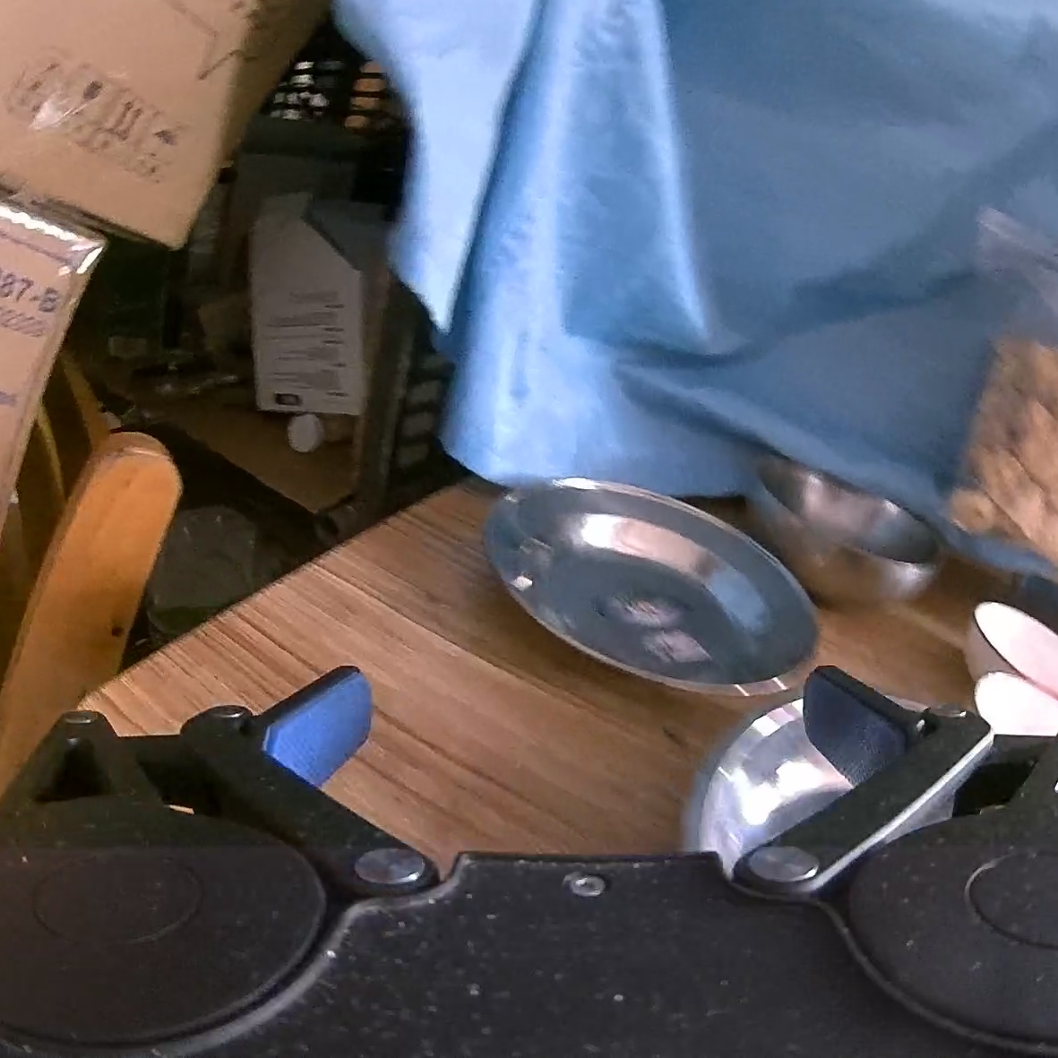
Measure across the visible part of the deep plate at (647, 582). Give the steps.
True span: about 15.5 cm
Opposite edges: (484, 527), (814, 642)
Span in pixels = sqrt((814 - 484)^2 + (642 - 527)^2) = 349 px
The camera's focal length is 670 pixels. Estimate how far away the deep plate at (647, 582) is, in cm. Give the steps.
Distance from the camera = focal length * true span / span in pixels = 670 * 15.5 / 349 = 29.8 cm
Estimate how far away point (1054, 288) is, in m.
0.341
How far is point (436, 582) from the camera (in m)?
0.280
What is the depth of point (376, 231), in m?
0.414
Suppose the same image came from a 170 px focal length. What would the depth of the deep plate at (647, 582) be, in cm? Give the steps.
Distance from the camera = focal length * true span / span in pixels = 170 * 15.5 / 349 = 7.6 cm
